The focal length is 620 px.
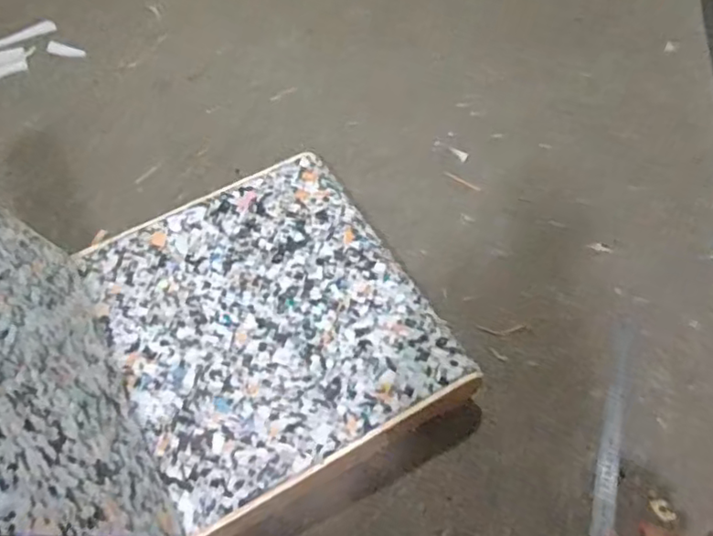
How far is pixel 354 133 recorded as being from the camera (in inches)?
51.56

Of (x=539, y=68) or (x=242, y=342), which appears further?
(x=539, y=68)

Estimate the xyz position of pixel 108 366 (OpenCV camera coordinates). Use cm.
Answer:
(-35.6, 14.0, 87.0)

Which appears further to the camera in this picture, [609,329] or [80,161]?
[80,161]

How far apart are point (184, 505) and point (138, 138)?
79.5cm

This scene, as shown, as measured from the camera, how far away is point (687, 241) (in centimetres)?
116.8

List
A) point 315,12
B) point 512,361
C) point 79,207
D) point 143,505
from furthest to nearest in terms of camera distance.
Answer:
point 315,12 > point 79,207 > point 512,361 > point 143,505

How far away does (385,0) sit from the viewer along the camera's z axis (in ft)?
5.269

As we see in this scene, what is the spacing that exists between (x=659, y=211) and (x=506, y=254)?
32.3 cm

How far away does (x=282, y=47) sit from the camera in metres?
1.474

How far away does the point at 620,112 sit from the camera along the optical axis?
1341 millimetres

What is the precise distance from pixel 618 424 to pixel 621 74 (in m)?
0.829

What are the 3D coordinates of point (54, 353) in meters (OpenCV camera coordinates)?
(-0.368, 0.104, 0.735)

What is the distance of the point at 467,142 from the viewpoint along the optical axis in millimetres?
1289

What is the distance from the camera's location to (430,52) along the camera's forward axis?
1.443m

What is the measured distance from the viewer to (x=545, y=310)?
3.533ft

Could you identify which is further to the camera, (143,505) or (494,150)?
(494,150)

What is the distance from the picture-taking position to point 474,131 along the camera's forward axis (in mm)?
1303

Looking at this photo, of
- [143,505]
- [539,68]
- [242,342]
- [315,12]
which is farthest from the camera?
[315,12]

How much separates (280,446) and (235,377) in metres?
0.121

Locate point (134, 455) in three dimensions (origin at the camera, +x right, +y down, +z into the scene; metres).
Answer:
(-0.282, 0.238, 0.776)

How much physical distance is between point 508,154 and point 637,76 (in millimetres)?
398

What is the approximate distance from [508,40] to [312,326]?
928 mm
